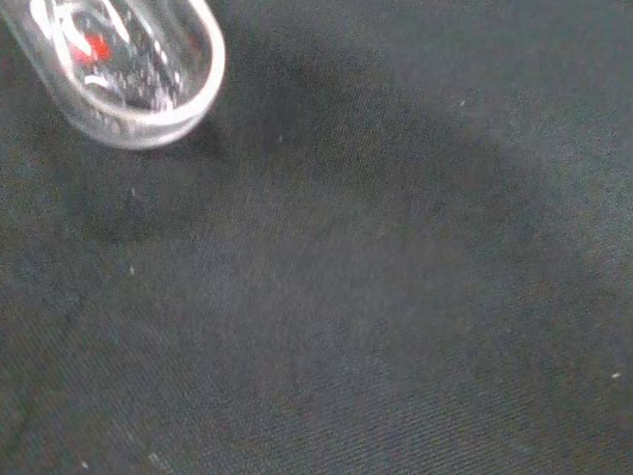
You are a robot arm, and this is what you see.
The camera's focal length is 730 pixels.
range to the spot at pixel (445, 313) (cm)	15.9
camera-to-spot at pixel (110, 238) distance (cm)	14.4
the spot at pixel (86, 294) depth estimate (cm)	13.7
